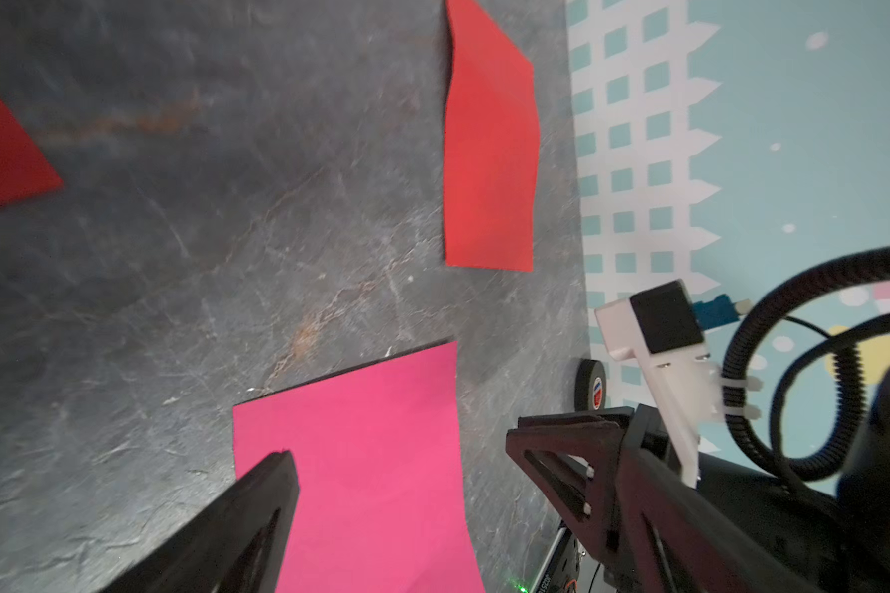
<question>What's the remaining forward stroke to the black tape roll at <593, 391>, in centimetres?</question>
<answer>29.4 cm</answer>
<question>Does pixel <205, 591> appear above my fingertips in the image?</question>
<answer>no</answer>
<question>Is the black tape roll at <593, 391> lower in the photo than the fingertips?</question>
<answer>no</answer>
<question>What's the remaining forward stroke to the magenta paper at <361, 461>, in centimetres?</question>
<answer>6.7 cm</answer>
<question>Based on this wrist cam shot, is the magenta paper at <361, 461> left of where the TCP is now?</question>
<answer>yes</answer>
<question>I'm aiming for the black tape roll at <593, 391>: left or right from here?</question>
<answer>right</answer>
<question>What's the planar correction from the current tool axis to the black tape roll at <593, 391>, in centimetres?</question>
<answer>20.0 cm to the right; 24.7 cm down</answer>
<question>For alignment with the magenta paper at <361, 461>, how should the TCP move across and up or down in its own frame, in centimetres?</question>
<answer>5.2 cm to the left; 8.4 cm down</answer>
